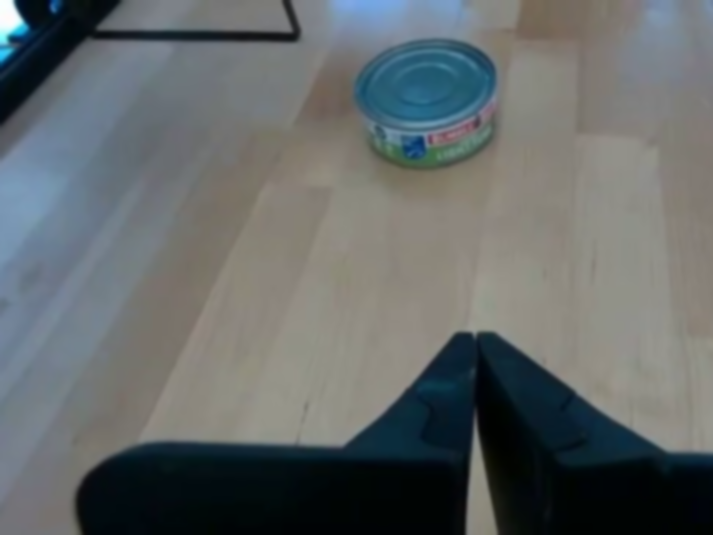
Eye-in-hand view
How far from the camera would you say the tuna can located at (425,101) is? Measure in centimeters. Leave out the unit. 27
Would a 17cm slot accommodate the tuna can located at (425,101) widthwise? yes
